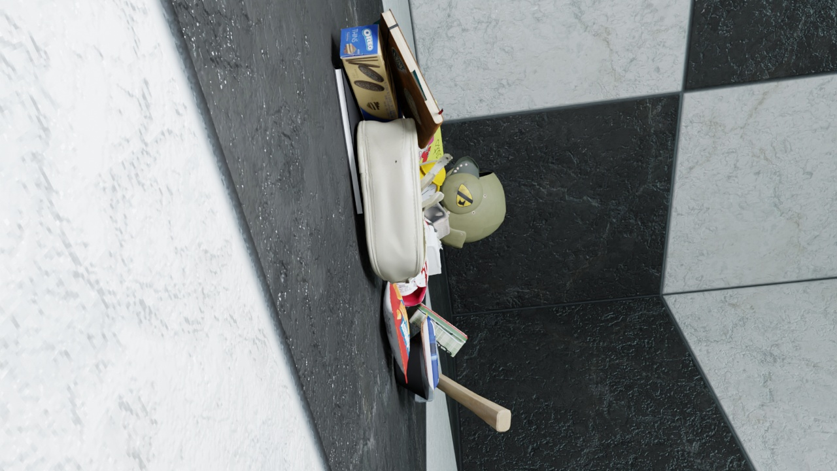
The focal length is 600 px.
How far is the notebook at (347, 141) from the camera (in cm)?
90.5
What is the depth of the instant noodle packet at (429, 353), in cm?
106.1
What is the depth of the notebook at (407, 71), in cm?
88.3
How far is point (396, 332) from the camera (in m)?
0.997
